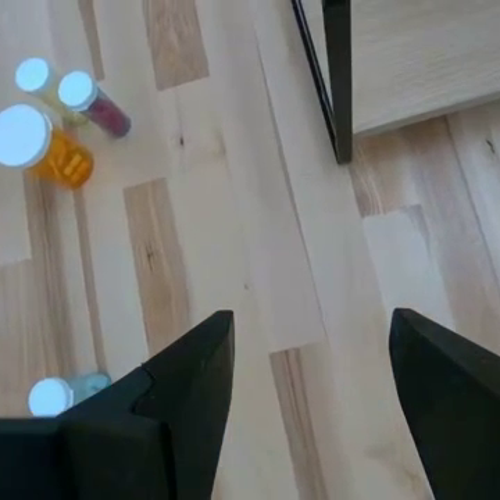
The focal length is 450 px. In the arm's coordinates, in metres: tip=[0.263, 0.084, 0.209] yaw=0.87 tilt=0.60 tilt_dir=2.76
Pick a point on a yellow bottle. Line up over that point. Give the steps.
Yellow bottle: pixel (36, 78)
Going straight down, the gripper lands at: (355, 337)
Error right in the picture: about -0.215 m
Error up in the picture: about 0.181 m
Picture right, in the arm's axes = (cos(yaw), sin(yaw)) = (cos(0.87), sin(0.87)) = (0.645, 0.764)
Picture up, in the arm's axes = (-sin(yaw), cos(yaw)) = (-0.764, 0.645)
Move = error right * picture right + error up * picture up = -0.215 * (0.645, 0.764) + 0.181 * (-0.764, 0.645) = (-0.277, -0.048) m
Goal = tip + move = (0.263, 0.084) + (-0.277, -0.048) = (-0.014, 0.036) m
Distance to move = sqrt((-0.277)^2 + (-0.048)^2) = 0.281 m
Already lined up (within 0.02 m)? 0.281 >= 0.02, so no
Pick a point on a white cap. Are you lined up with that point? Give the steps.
White cap: pixel (21, 124)
Going straight down, the gripper lands at: (355, 337)
Error right in the picture: about -0.220 m
Error up in the picture: about 0.145 m
Picture right, in the arm's axes = (cos(yaw), sin(yaw)) = (cos(0.87), sin(0.87)) = (0.645, 0.764)
Picture up, in the arm's axes = (-sin(yaw), cos(yaw)) = (-0.764, 0.645)
Move = error right * picture right + error up * picture up = -0.220 * (0.645, 0.764) + 0.145 * (-0.764, 0.645) = (-0.253, -0.075) m
Goal = tip + move = (0.263, 0.084) + (-0.253, -0.075) = (0.010, 0.009) m
Distance to move = sqrt((-0.253)^2 + (-0.075)^2) = 0.264 m
Lined up (within 0.02 m)? 0.264 >= 0.02, so no
